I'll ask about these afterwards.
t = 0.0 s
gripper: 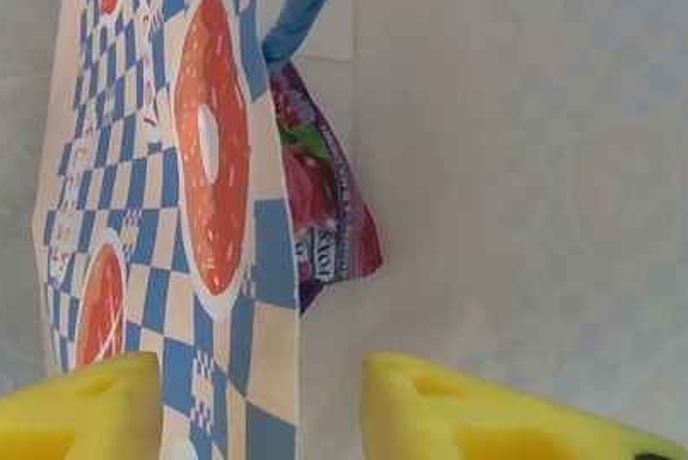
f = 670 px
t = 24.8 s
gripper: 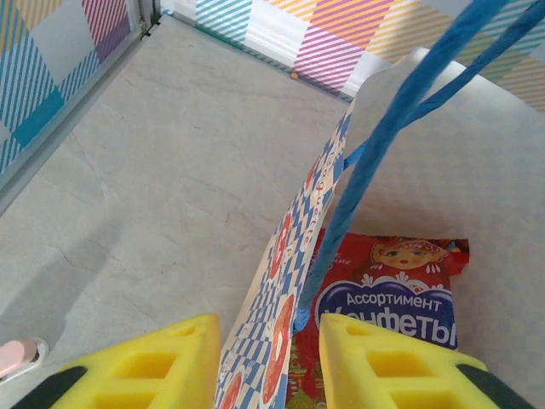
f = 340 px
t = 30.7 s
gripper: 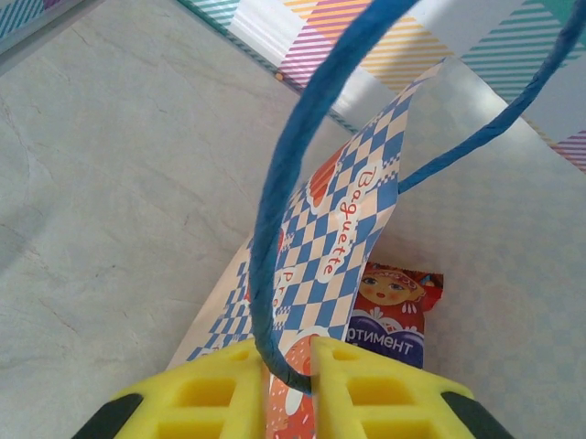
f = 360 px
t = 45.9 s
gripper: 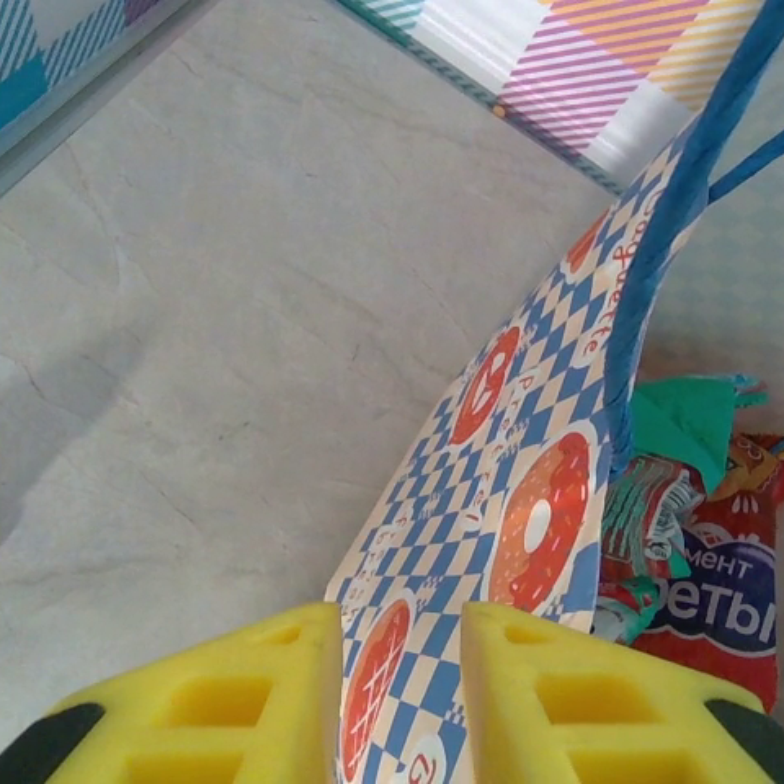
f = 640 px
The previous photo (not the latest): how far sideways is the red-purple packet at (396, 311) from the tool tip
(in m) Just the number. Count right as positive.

0.085

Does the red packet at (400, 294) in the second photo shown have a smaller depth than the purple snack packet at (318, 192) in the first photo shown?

yes

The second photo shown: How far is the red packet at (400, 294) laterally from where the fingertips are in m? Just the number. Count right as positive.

0.111

